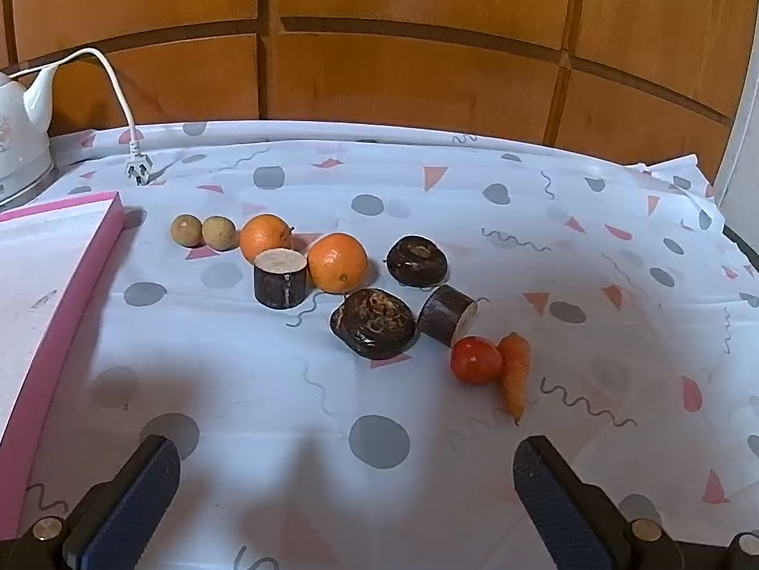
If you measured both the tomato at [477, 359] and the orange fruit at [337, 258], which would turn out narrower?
the tomato
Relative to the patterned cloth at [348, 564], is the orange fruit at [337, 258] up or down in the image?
up
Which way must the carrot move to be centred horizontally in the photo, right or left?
left
